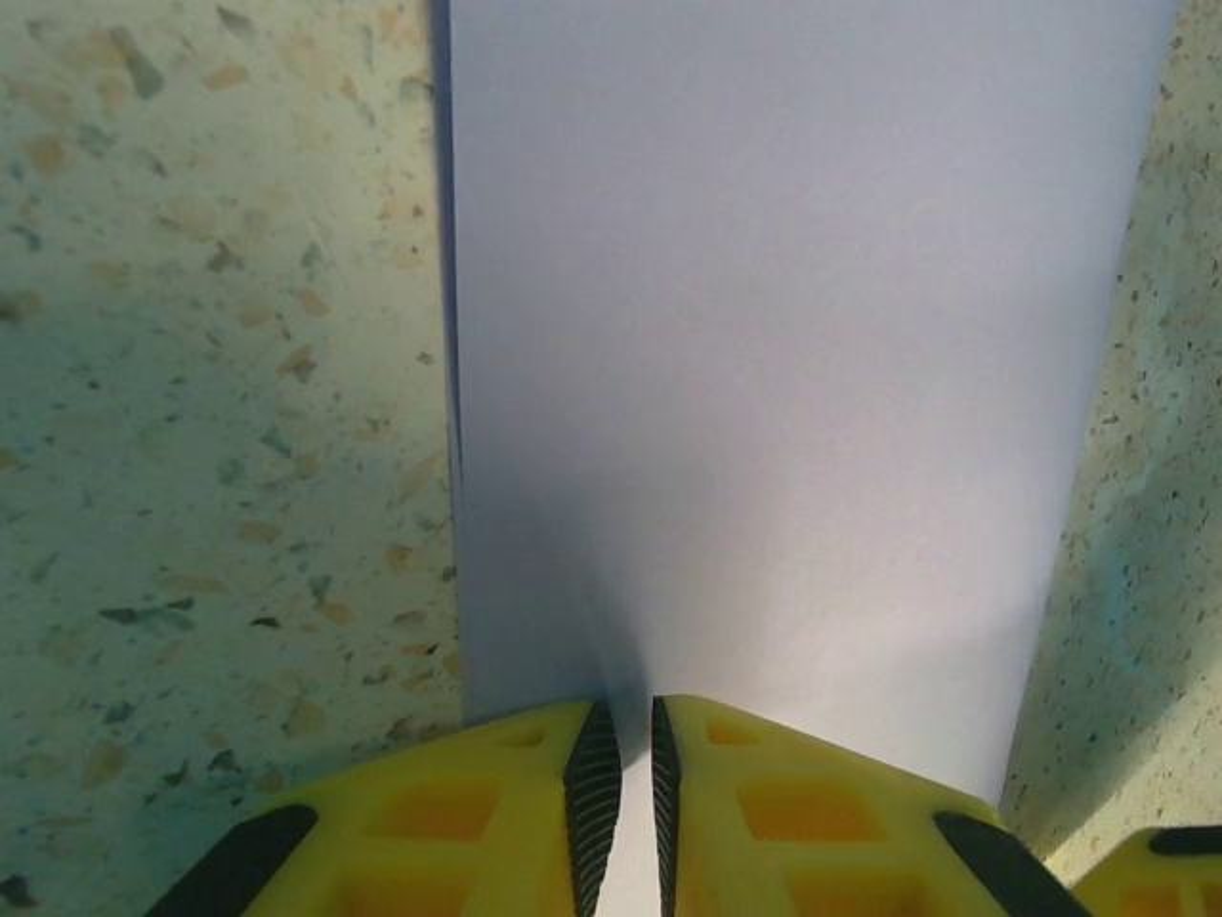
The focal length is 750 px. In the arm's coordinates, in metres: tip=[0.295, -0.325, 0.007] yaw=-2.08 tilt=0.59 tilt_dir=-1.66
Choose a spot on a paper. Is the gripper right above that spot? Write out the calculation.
Paper: pixel (783, 344)
Going straight down, the gripper lands at: (621, 730)
Gap right in the picture ≈ 0.023 m
Gap up in the picture ≈ 0.046 m
Picture right, in the arm's axes = (cos(yaw), sin(yaw)) = (cos(-2.08), sin(-2.08)) = (-0.487, -0.873)
Picture up, in the arm's axes = (-sin(yaw), cos(yaw)) = (0.873, -0.487)
Move = gap right × picture right + gap up × picture up = 0.023 × (-0.487, -0.873) + 0.046 × (0.873, -0.487) = (0.029, -0.042) m
Goal = tip + move = (0.295, -0.325) + (0.029, -0.042) = (0.324, -0.367) m
Length of the move = √(0.029² + (-0.042)²) = 0.051 m
Lined up (within 0.02 m)? 0.051 ≥ 0.02, so no
